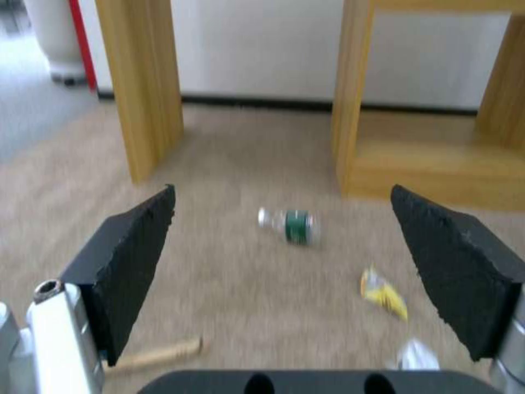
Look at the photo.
[request] What is the distance between the camera and the bottle at [298, 226]? Use cm. Roughly is fine.
[reply] 62
[request] The bottle at [298, 226], length end to end? Use cm. Roughly is fine.
[reply] 16
[request] What's the range from the camera to the wooden table leg at [137, 26]? Use cm. Roughly is fine.
[reply] 76
[request] distance from the wooden table leg at [137, 26] to the bottle at [298, 226]? Use cm. Roughly is fine.
[reply] 64
